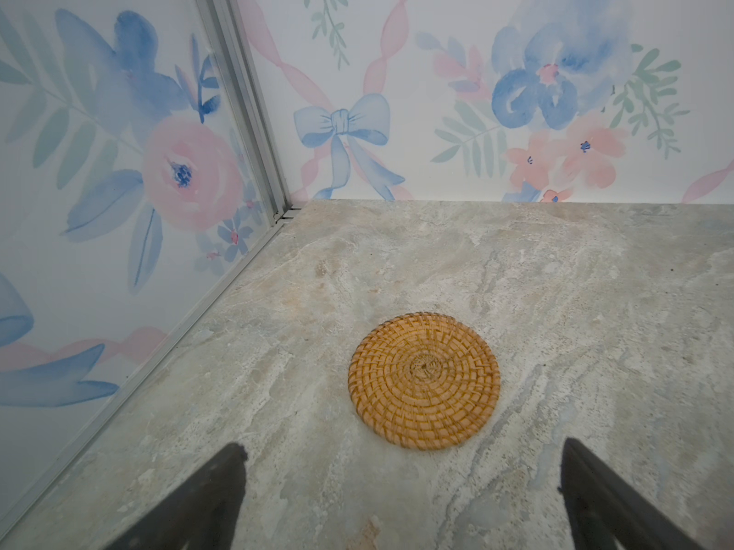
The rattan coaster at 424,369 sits 0.22 metres from the camera.
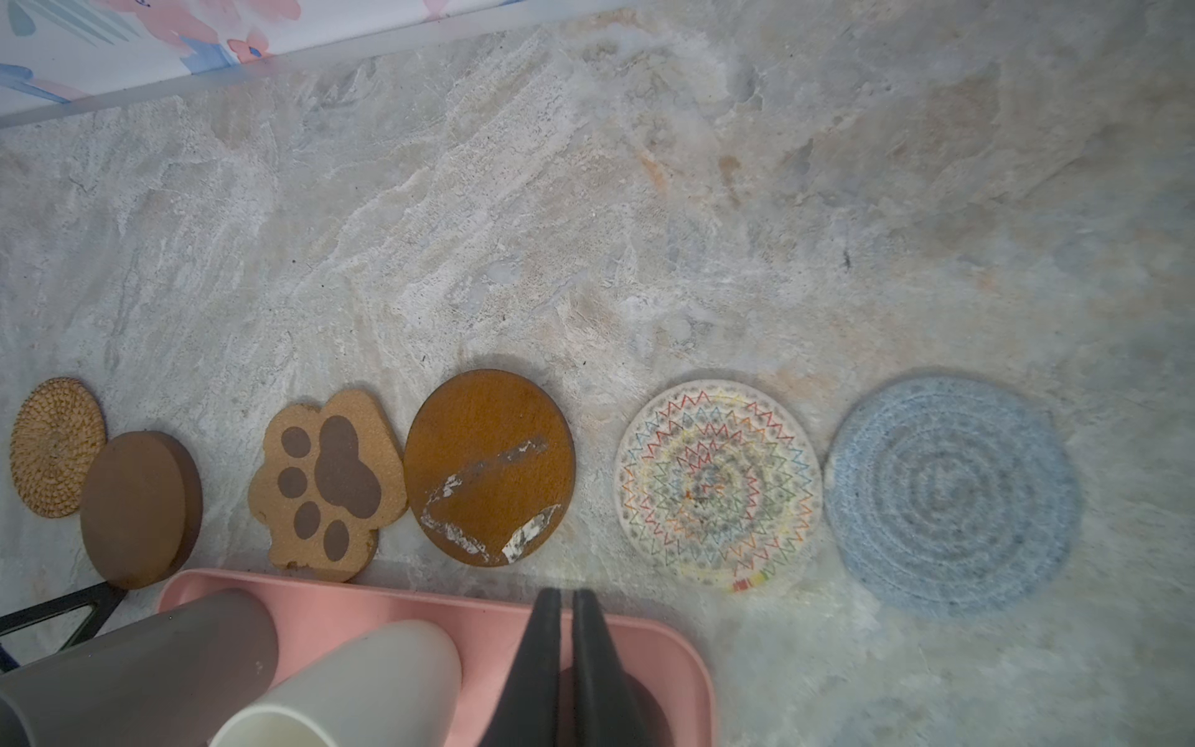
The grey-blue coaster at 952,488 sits 0.21 metres from the camera.
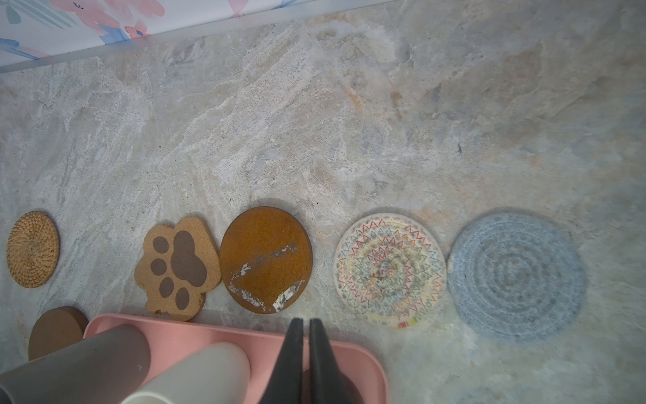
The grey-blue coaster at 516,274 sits 0.21 metres from the camera.
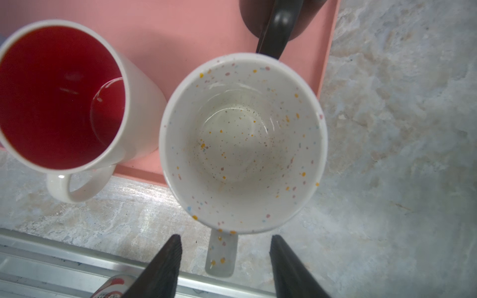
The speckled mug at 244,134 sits 0.18 metres from the camera.
